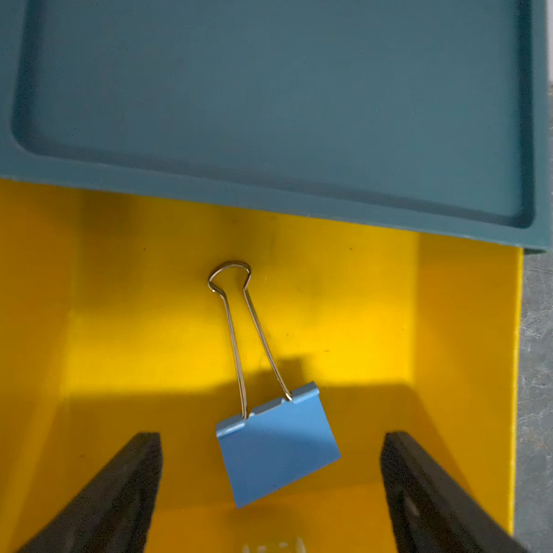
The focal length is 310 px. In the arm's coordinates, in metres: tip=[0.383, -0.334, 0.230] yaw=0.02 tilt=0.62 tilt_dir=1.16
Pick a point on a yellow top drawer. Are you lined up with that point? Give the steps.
Yellow top drawer: pixel (20, 335)
Where the gripper would land if lowered vertically: (234, 397)
Offset right in the picture ≈ -0.074 m
Offset up in the picture ≈ 0.032 m
Picture right, in the arm's axes = (cos(yaw), sin(yaw)) = (cos(0.02), sin(0.02)) = (1.000, 0.020)
Picture up, in the arm's axes = (-sin(yaw), cos(yaw)) = (-0.020, 1.000)
Move = offset right · picture right + offset up · picture up = -0.074 · (1.000, 0.020) + 0.032 · (-0.020, 1.000) = (-0.075, 0.031) m
Target = tip + move = (0.383, -0.334) + (-0.075, 0.031) = (0.308, -0.303) m
Length of the move = √((-0.075)² + 0.031²) = 0.081 m
Lined up (within 0.02 m)? 0.081 ≥ 0.02, so no
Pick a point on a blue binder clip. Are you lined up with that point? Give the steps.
Blue binder clip: pixel (279, 455)
Where the gripper would land if lowered vertically: (234, 397)
Offset right in the picture ≈ 0.019 m
Offset up in the picture ≈ -0.021 m
Picture right, in the arm's axes = (cos(yaw), sin(yaw)) = (cos(0.02), sin(0.02)) = (1.000, 0.020)
Picture up, in the arm's axes = (-sin(yaw), cos(yaw)) = (-0.020, 1.000)
Move = offset right · picture right + offset up · picture up = 0.019 · (1.000, 0.020) + (-0.021) · (-0.020, 1.000) = (0.019, -0.021) m
Target = tip + move = (0.383, -0.334) + (0.019, -0.021) = (0.402, -0.355) m
Length of the move = √(0.019² + (-0.021)²) = 0.028 m
Lined up (within 0.02 m)? 0.028 ≥ 0.02, so no
